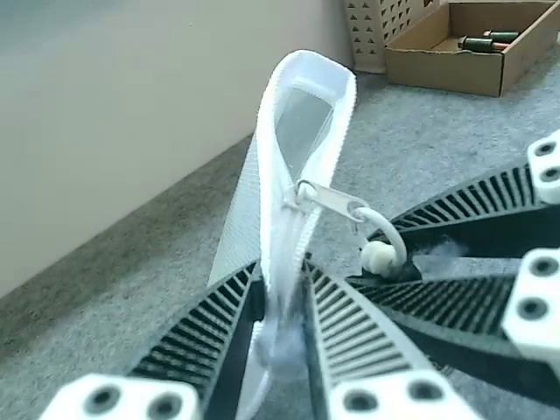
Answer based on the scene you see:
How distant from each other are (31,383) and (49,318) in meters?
0.079

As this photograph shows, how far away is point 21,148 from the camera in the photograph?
39.8 centimetres

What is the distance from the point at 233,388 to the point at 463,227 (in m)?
0.096

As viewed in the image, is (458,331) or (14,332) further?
(14,332)

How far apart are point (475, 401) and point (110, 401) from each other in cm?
23.1

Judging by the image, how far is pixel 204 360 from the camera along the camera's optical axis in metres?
0.090

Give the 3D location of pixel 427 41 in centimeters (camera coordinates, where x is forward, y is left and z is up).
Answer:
(65.7, -24.2, 28.3)

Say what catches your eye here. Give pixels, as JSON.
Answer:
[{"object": "slider", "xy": [302, 192]}, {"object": "pouch", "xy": [238, 220]}]

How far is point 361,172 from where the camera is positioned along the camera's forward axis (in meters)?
0.463

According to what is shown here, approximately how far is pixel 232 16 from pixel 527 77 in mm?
402

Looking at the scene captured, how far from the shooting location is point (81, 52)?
40.5 centimetres

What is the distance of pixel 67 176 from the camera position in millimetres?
436

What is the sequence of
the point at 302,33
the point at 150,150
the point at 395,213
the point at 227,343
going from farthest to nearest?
1. the point at 302,33
2. the point at 150,150
3. the point at 395,213
4. the point at 227,343

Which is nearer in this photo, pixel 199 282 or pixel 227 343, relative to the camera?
pixel 227 343

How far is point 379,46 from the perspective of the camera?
0.619 m

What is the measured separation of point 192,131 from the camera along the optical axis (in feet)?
1.700

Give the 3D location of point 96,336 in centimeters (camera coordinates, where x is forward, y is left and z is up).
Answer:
(37.6, 17.5, -11.7)

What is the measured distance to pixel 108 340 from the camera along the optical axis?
14.42 inches
